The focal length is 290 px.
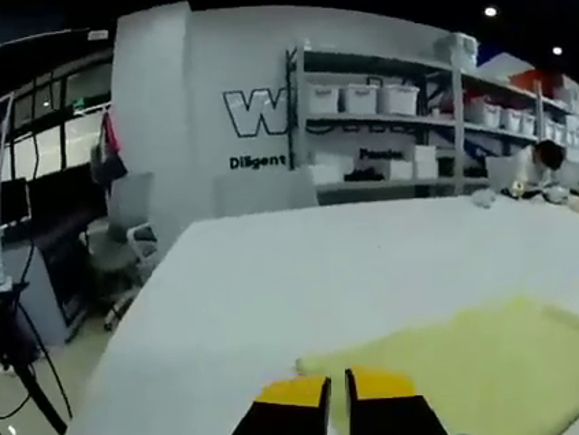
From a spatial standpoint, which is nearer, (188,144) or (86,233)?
(86,233)

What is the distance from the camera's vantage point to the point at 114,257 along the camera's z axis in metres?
1.727

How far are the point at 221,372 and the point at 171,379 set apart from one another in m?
0.060

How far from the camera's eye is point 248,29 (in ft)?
8.119

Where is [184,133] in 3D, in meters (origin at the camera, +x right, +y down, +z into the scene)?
(-0.932, -0.736, 2.348)

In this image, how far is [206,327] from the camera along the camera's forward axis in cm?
37.7

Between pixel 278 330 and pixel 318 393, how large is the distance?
0.958 ft

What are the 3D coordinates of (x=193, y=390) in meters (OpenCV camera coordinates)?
(-0.109, 0.178, 0.256)

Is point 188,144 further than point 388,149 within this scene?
No

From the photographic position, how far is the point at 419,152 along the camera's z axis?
2.455m

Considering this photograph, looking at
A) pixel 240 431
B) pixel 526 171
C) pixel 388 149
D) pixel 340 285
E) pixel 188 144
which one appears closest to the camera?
pixel 240 431

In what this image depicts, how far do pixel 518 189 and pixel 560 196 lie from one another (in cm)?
25.4

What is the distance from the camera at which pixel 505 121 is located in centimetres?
251.1

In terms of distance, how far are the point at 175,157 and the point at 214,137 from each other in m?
0.432

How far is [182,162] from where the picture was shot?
7.863 ft

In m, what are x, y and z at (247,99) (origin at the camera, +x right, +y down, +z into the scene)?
(-0.434, -1.135, 2.617)

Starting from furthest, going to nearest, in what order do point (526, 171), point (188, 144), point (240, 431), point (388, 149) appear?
1. point (388, 149)
2. point (188, 144)
3. point (526, 171)
4. point (240, 431)

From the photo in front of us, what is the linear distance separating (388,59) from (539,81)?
127.31 inches

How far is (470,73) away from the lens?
2247 millimetres

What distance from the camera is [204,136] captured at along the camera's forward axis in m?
2.579

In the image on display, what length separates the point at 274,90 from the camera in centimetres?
264.8

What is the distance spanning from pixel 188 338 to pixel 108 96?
11.009ft

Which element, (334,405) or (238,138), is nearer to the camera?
(334,405)
